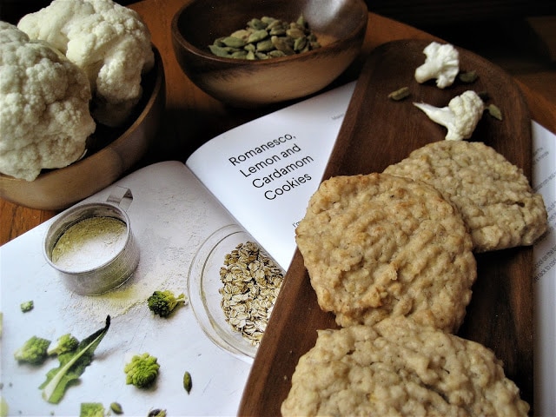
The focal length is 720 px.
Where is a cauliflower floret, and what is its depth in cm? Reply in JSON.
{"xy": [457, 115], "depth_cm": 38.7}
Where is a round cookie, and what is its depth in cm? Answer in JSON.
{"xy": [386, 251], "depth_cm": 32.4}
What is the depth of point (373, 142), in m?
0.388
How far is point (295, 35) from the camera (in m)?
0.434
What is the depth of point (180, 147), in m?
0.411
